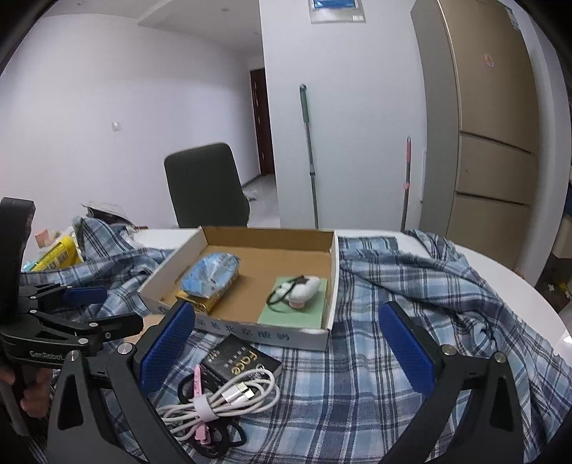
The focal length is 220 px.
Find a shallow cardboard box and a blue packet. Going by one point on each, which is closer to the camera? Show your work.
Shallow cardboard box: pixel (269, 253), depth ≈ 35.7 cm
Blue packet: pixel (211, 274), depth ≈ 25.7 cm
Compare the depths: 25.7 < 35.7
Answer: blue packet
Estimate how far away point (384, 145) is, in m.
1.09
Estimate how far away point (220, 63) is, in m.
2.35
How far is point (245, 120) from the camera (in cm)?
335.4
